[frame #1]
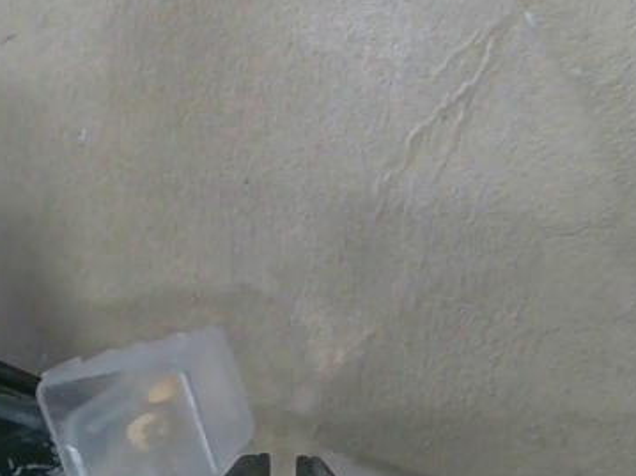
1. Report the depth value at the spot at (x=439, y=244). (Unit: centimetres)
Depth: 14.4 cm.
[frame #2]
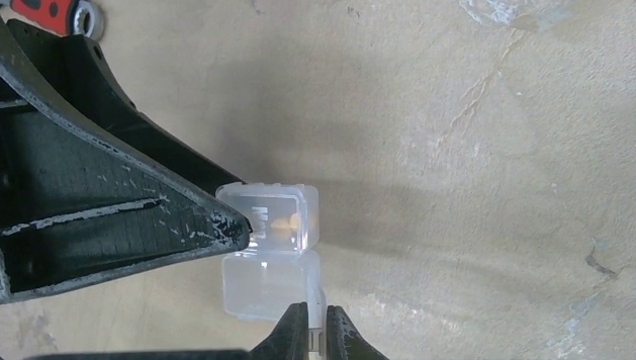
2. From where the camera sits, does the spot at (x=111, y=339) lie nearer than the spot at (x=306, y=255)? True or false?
false
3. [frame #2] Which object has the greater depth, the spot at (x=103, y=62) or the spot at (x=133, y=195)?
Looks like the spot at (x=103, y=62).
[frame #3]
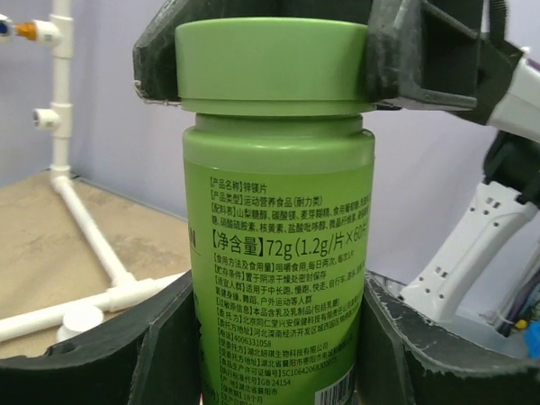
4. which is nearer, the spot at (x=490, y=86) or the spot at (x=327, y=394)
Going with the spot at (x=327, y=394).
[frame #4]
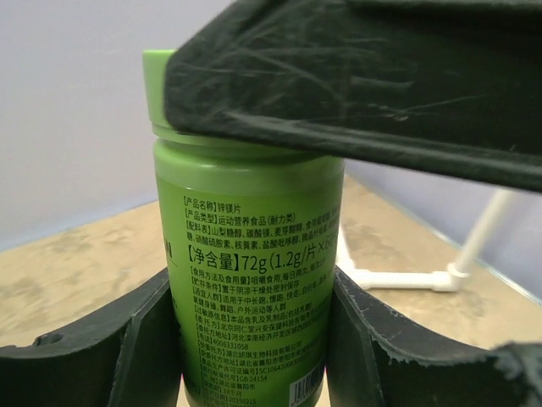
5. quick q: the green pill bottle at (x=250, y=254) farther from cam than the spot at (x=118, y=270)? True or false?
false
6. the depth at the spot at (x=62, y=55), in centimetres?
The spot at (x=62, y=55) sits about 52.0 cm away.
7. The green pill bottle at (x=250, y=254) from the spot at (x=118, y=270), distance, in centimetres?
My estimate is 57.0 cm.
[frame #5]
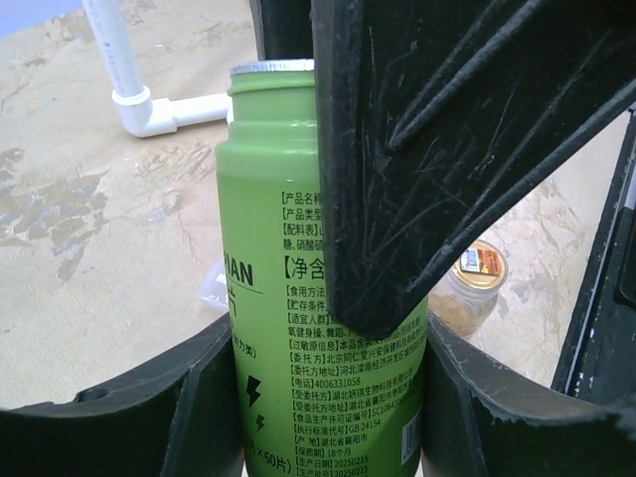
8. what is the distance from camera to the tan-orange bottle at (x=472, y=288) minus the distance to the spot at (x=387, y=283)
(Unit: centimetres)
Just about 18.1 cm.
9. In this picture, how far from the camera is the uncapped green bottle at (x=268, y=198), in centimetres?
Close to 8.4 cm.
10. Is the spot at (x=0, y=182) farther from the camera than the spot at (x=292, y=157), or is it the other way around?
Probably the spot at (x=0, y=182).
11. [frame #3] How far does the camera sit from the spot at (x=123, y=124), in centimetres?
Its depth is about 86.3 cm.
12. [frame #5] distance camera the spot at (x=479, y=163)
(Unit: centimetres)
6.8 cm or so.
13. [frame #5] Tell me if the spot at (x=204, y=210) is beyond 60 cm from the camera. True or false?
false
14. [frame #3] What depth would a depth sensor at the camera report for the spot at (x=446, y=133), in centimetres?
It's roughly 67.7 cm from the lens.
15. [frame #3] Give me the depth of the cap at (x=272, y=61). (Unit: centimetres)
I'd estimate 7.7 cm.
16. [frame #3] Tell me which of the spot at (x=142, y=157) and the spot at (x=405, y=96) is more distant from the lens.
Probably the spot at (x=142, y=157).
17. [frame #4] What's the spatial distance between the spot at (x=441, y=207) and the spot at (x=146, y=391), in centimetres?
Looks like 80.5 cm.
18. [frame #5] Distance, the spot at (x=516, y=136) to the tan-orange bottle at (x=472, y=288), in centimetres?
Best guess: 20.9 cm.
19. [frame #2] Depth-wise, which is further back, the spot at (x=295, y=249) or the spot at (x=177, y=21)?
The farther one is the spot at (x=177, y=21).
